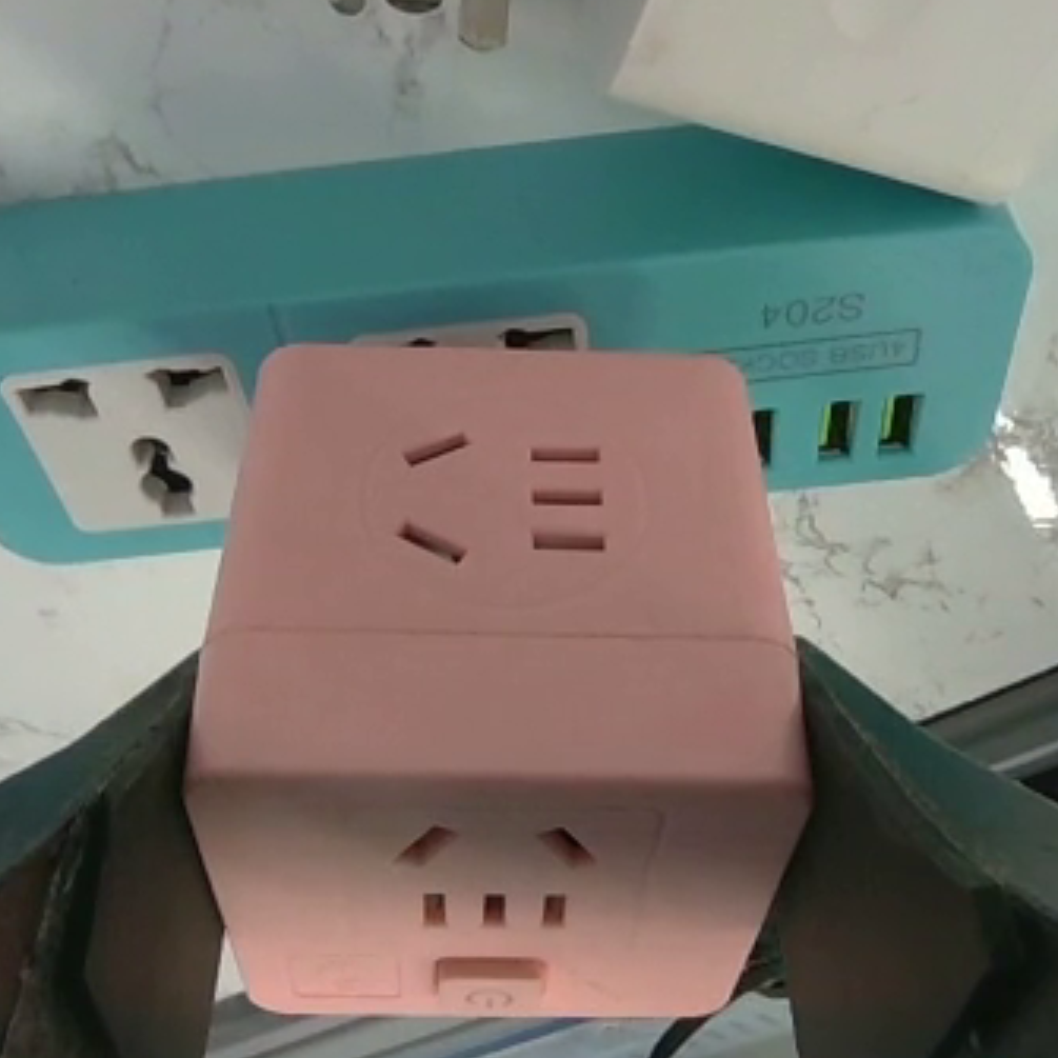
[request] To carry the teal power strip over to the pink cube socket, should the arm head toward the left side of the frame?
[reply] no
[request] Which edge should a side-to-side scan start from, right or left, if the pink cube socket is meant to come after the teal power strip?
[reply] left
